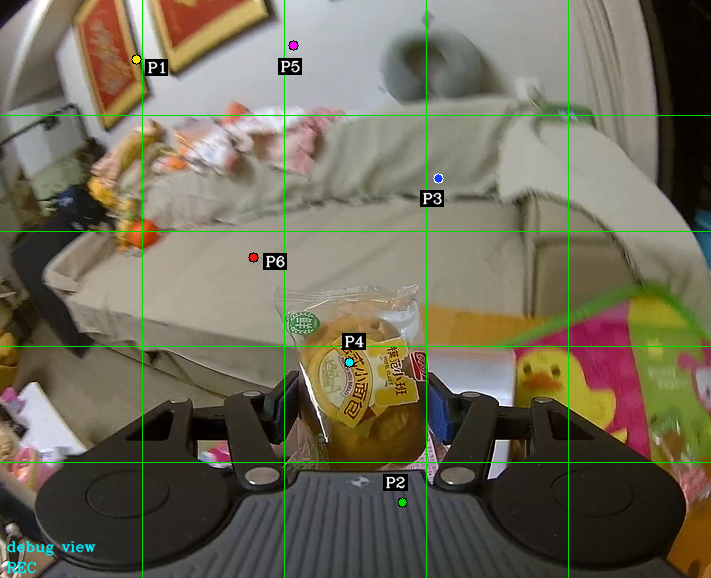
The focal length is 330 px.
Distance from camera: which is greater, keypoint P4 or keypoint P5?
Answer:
keypoint P5
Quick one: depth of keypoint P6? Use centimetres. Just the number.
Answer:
91
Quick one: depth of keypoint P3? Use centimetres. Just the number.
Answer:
92
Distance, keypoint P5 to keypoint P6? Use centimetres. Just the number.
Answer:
88
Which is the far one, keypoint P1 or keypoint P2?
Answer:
keypoint P1
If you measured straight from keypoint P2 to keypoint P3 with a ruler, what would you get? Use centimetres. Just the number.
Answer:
99
